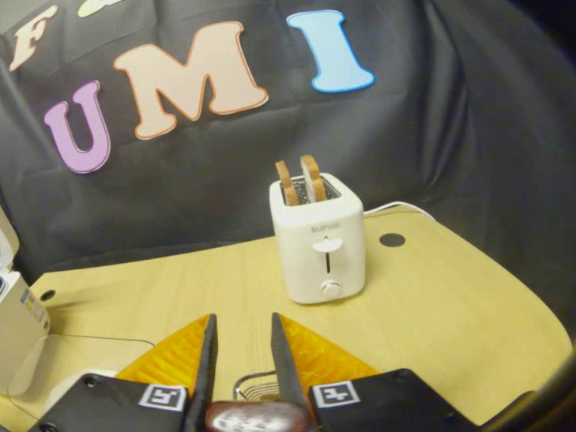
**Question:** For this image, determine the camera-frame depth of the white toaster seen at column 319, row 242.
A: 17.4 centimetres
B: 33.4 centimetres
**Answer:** B

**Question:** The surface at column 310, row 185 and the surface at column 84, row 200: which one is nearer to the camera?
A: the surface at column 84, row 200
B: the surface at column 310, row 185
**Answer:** B

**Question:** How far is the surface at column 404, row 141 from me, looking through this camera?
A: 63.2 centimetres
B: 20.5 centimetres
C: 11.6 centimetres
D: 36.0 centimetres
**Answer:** A

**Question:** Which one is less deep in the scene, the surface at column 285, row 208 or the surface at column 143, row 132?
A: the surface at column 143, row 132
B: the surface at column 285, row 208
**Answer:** B

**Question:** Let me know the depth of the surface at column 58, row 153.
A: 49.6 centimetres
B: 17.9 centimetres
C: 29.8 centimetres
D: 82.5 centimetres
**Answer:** A

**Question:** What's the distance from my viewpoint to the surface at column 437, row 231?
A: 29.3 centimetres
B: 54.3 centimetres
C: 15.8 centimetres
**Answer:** B

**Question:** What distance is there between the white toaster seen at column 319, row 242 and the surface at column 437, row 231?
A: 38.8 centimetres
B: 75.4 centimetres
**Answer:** A

